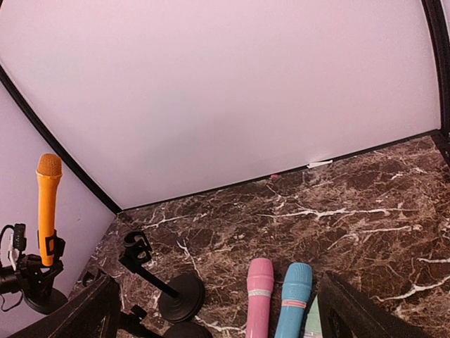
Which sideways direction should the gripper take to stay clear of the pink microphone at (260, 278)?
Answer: left
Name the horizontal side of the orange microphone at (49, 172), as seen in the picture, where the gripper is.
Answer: right
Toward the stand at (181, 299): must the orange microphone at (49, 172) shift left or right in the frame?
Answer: right
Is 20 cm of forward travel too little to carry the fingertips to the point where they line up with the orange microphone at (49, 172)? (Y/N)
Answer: Y
